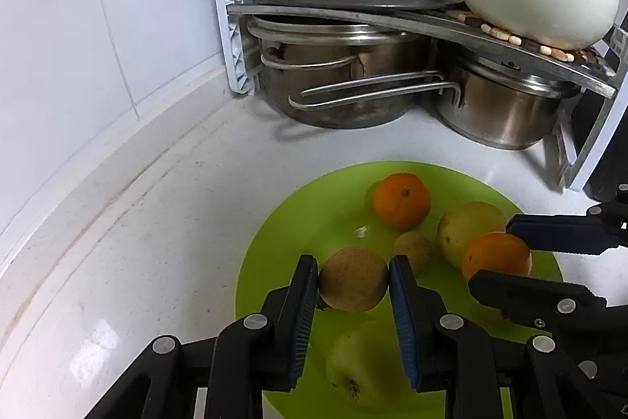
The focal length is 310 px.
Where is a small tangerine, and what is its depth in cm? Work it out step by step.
Location: (402, 199)
Edge pixels: (386, 178), (417, 226)
Size in pixels = sqrt((417 - 386)^2 + (226 - 178)^2) = 57 px
Actual size ≈ 3.9 cm
Depth = focal length * actual size / size in pixels = 310 * 3.9 / 57 = 21.2 cm
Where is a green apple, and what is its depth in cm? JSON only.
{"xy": [364, 367], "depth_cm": 12.0}
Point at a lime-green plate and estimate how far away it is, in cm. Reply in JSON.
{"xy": [276, 241], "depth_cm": 20.3}
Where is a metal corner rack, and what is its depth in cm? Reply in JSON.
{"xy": [407, 12], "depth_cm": 23.1}
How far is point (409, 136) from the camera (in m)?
0.32
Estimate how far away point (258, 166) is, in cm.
28.0
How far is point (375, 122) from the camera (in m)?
0.32
